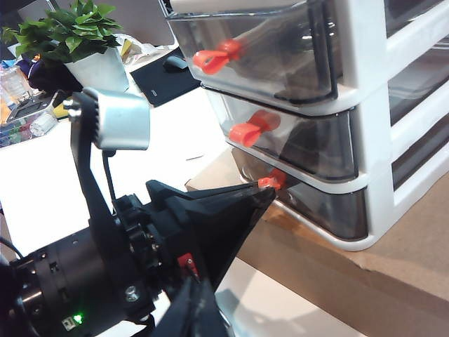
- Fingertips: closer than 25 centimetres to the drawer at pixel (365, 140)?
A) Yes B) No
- A) Yes
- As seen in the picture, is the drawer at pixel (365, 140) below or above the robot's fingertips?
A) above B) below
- A) above
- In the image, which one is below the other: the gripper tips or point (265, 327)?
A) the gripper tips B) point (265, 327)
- B) point (265, 327)
